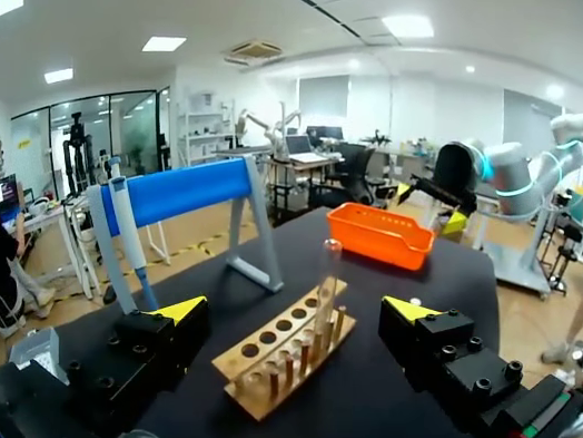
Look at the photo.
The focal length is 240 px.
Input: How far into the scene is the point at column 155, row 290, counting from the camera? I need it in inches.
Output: 17.7
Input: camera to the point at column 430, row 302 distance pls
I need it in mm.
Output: 424
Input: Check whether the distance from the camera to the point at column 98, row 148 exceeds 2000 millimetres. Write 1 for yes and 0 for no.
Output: 1
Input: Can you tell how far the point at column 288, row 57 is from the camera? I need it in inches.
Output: 153.9
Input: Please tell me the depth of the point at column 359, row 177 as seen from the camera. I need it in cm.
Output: 200.8
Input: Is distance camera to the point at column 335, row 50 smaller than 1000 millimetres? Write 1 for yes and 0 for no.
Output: 0
